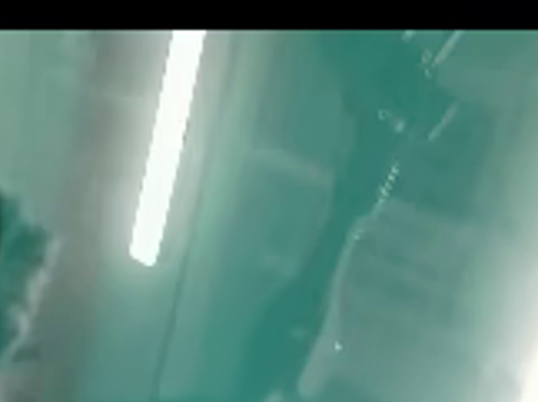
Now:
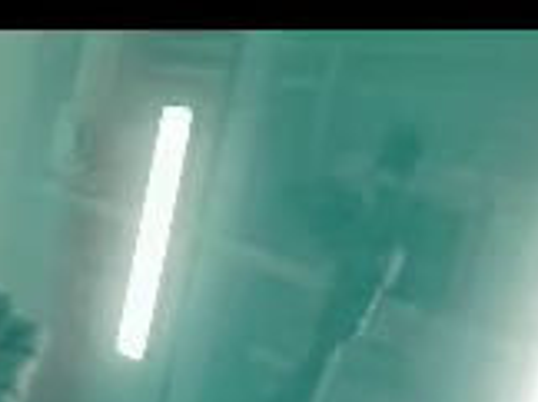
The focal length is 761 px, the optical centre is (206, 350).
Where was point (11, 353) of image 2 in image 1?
[20, 263]
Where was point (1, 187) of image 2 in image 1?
[6, 79]
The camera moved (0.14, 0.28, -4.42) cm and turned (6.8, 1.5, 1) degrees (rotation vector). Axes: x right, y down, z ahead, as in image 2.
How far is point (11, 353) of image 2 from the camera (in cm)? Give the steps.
Match in image 1: (20, 263)
Lens distortion: small
Without the rotation = (20, 263) rotated by (-6.8, -1.5, -1) degrees = (-1, 357)
Disparity in x = -1 − 11 = -12 px
Pixels from centre = -1 − 206 = -207 px
Depth = (focal length × move right − pixels from centre × move ahead) / disparity = (761 × 0.14 − (-207) × (-4.42)) / (-12) = (106.54 − 914.94) / (-12) = -808.4 / (-12) = 67.4 cm
